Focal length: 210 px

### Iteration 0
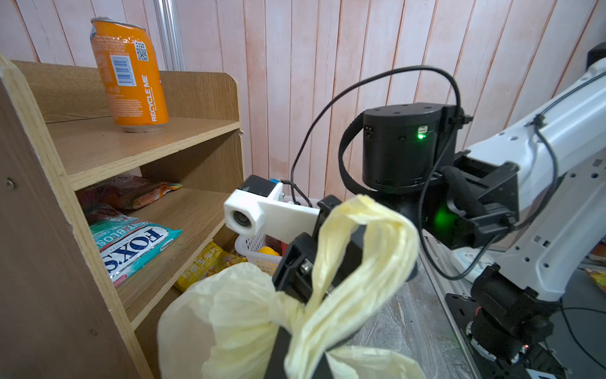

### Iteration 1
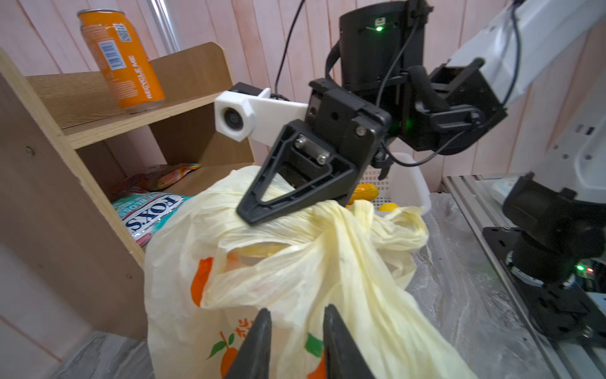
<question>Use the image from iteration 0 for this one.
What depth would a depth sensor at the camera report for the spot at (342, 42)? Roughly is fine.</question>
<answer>0.53 metres</answer>
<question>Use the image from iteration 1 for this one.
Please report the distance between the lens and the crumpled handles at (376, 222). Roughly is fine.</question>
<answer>0.14 metres</answer>
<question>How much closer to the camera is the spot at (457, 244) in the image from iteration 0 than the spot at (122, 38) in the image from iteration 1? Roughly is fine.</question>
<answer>0.10 metres</answer>
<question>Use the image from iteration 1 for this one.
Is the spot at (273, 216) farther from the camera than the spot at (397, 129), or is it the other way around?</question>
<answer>The spot at (397, 129)</answer>
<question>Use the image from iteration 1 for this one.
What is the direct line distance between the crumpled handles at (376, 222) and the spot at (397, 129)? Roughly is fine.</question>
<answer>0.13 metres</answer>
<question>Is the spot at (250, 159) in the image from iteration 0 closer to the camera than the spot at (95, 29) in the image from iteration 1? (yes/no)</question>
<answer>No</answer>
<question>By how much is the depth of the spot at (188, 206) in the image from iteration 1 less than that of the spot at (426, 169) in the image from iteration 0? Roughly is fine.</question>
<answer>0.03 metres</answer>
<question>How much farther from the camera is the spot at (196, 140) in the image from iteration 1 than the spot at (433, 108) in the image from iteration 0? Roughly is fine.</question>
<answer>0.35 metres</answer>
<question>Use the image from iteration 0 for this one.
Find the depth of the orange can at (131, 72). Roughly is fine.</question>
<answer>0.26 metres</answer>
